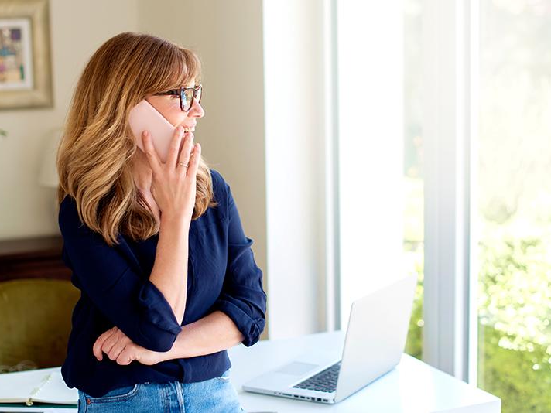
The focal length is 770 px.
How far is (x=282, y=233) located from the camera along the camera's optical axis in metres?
2.92

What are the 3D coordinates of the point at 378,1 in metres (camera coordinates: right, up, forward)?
(0.36, 0.72, 2.73)

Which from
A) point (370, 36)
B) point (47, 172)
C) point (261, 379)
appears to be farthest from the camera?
point (47, 172)

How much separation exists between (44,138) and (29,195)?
0.31m

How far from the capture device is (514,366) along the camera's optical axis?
7.29ft

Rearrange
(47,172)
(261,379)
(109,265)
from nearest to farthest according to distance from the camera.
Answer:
(109,265) → (261,379) → (47,172)

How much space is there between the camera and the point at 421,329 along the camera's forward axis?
262cm

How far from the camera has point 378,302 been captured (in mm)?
1907

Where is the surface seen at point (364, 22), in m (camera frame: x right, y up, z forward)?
(0.32, 0.67, 2.79)

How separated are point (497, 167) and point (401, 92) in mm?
535

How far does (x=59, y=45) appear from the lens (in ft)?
13.4

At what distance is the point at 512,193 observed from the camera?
217 cm

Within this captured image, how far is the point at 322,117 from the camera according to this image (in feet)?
9.62

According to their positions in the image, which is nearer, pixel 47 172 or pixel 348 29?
pixel 348 29

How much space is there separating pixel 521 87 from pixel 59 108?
2.71 metres

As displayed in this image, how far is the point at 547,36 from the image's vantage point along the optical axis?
204cm

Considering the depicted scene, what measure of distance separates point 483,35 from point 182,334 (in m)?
1.32

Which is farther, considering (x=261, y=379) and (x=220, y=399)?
(x=261, y=379)

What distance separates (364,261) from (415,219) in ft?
1.23

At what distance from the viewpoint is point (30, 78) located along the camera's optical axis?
407 cm

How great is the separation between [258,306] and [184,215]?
0.30 metres

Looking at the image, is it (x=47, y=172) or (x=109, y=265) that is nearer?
(x=109, y=265)

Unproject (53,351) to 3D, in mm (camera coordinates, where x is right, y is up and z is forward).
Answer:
(-747, -487, 2590)
